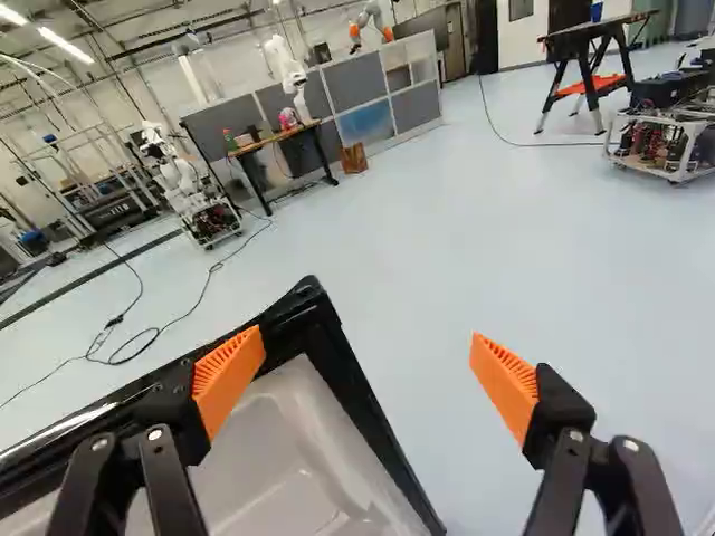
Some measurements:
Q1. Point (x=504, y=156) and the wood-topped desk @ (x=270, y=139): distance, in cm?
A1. Around 241.0cm, point to point.

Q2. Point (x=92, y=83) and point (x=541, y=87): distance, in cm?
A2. Around 877.6cm, point to point.

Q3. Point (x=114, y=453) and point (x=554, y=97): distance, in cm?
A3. Around 352.0cm, point to point.

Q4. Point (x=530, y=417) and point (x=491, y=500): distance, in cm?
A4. Around 79.5cm, point to point.

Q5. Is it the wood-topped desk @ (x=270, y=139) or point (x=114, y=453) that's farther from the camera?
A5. My answer is the wood-topped desk @ (x=270, y=139).

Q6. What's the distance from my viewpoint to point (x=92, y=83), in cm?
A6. That's 530.1cm.

